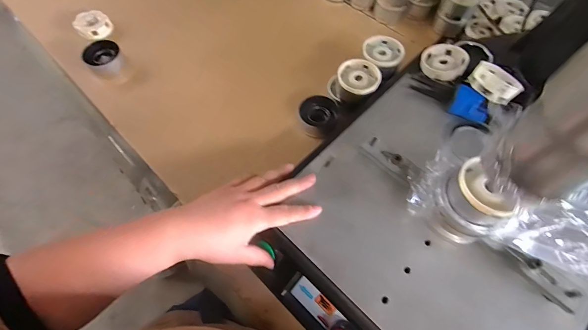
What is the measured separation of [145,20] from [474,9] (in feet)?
2.329

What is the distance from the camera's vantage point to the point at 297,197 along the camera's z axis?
38.3 centimetres

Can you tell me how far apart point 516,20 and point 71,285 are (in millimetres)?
864

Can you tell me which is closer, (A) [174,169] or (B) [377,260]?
(B) [377,260]

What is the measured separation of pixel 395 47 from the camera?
52.5cm

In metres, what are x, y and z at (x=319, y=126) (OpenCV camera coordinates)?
(0.045, -0.067, 0.518)

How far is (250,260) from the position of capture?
362 mm

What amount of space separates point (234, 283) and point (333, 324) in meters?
0.138

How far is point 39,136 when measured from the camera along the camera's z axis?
4.294 feet

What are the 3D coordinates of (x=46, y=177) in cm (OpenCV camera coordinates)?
(-109.0, 5.3, 131.0)

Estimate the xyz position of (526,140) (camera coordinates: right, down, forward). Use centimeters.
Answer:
(18.0, -1.9, 23.0)

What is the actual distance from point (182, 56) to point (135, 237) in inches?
19.66

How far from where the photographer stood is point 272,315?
401 millimetres

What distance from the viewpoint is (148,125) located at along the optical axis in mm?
560

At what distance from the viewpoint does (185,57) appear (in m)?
0.678

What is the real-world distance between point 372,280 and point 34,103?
5.310 feet

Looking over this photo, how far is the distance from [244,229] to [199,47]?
527 millimetres

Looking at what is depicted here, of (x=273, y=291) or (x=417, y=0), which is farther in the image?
(x=417, y=0)

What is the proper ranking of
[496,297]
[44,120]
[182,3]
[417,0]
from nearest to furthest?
[496,297], [417,0], [182,3], [44,120]

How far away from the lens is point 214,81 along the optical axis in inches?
26.64

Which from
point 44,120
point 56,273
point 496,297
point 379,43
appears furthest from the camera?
point 44,120

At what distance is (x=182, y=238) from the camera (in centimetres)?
32.0

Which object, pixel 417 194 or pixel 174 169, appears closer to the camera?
pixel 417 194
